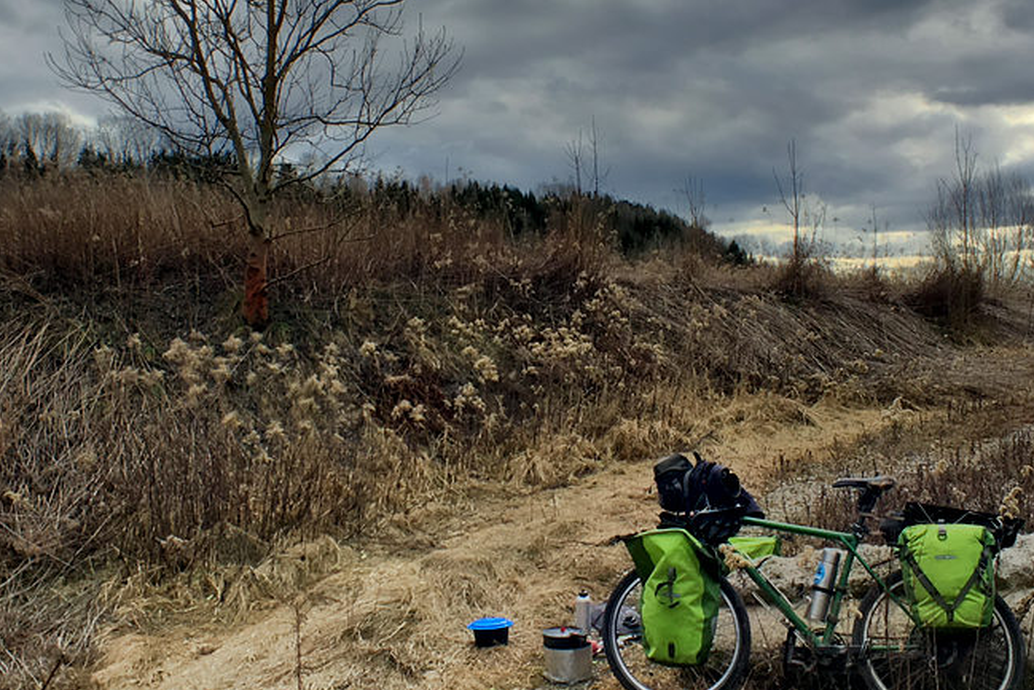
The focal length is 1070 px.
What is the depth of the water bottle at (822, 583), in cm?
444.5
